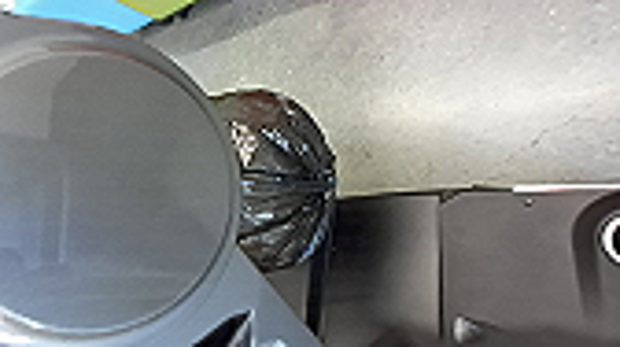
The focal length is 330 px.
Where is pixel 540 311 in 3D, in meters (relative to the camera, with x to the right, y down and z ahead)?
(0.224, 0.134, 0.321)

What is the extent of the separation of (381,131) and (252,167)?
403mm

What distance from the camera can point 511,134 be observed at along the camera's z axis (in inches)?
23.91

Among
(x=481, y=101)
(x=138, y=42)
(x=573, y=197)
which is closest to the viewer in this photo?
(x=138, y=42)

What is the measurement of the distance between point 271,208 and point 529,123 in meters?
0.485

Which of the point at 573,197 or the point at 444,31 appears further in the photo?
the point at 444,31

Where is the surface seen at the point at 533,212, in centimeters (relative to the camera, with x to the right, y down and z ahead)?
(23.3, 4.0, 34.4)

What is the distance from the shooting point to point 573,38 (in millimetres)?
569

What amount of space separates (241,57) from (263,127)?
756mm

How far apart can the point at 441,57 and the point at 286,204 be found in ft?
1.605

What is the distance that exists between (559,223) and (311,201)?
0.282 metres

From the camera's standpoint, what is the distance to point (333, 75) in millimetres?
859

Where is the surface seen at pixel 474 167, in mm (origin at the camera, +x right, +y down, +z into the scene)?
(317, -11, 637)

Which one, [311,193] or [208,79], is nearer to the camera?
[311,193]

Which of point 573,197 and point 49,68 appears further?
point 573,197

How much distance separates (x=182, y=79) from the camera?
24.7 centimetres

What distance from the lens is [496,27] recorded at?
0.646 meters

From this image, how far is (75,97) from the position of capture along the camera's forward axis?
0.201m

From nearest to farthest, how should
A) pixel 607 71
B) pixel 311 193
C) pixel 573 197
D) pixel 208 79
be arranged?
pixel 573 197 < pixel 311 193 < pixel 607 71 < pixel 208 79

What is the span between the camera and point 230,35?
117.3 centimetres

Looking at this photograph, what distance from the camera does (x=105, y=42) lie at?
0.718ft

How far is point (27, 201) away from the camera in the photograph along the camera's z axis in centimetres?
18.0

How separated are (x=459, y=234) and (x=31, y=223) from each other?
1.266 ft
